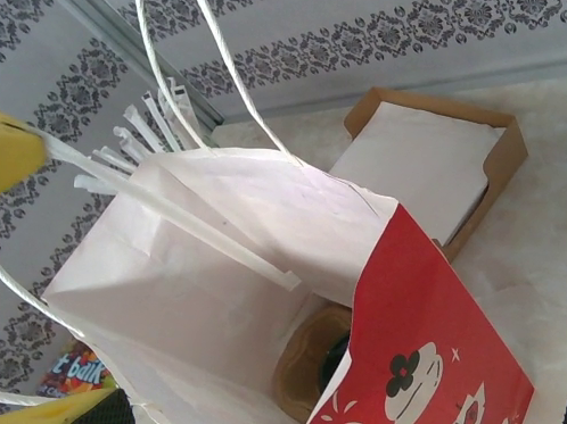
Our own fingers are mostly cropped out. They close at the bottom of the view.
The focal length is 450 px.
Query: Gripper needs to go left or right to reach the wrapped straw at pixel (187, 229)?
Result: left
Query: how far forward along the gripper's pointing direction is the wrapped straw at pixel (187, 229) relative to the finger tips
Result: about 204 mm
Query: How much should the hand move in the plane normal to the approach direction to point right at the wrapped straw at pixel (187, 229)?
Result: 107 mm to the left, then 49 mm down
